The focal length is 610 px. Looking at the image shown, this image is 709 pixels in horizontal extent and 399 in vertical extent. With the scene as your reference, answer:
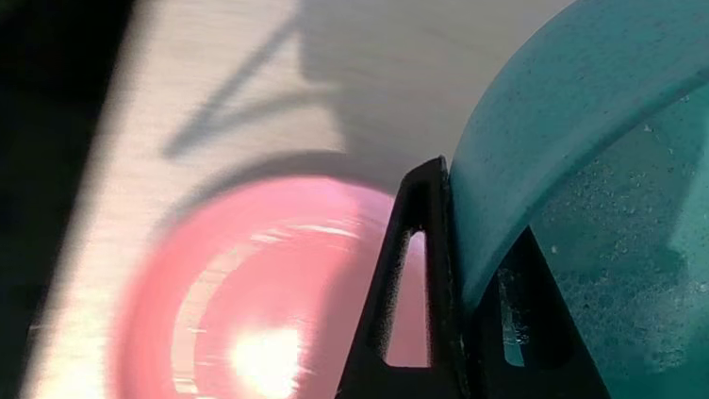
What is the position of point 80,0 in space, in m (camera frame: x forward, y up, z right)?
(0.297, 0.094, -0.130)

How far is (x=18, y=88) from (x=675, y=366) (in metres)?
0.301

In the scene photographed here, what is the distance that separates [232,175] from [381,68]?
9.4cm

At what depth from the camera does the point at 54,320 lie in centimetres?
31.9

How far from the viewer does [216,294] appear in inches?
12.44

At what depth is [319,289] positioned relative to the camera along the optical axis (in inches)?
12.75

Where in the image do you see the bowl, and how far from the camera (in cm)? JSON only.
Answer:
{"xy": [238, 352], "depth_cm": 32.3}

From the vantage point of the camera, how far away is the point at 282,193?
30.3cm

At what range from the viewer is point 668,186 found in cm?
14.5

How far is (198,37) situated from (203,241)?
10.0 centimetres

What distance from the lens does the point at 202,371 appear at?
32.0 centimetres

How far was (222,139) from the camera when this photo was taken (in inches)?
12.19

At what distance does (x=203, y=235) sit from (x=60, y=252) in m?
0.075

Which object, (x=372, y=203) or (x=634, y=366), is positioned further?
(x=372, y=203)

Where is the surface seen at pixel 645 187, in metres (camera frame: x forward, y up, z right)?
(0.147, 0.003, 0.072)

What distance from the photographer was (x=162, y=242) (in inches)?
11.54
